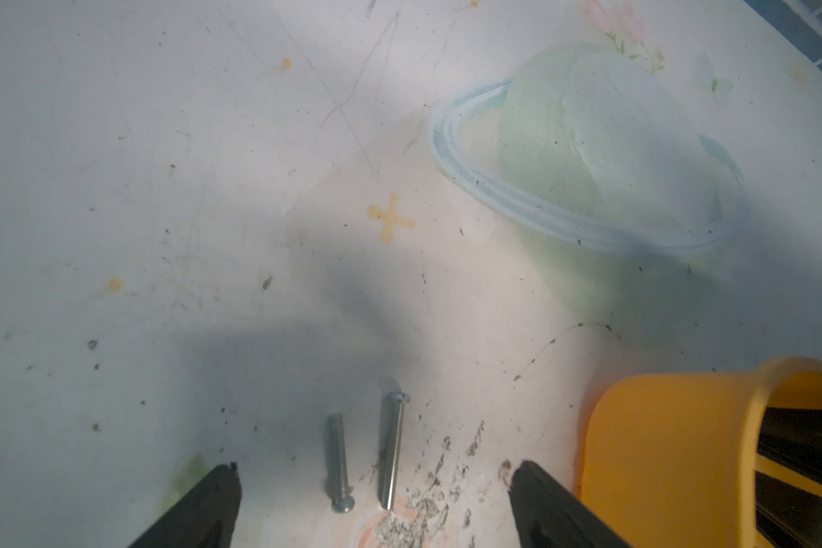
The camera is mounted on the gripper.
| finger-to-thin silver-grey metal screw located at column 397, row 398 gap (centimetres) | 4.0 |
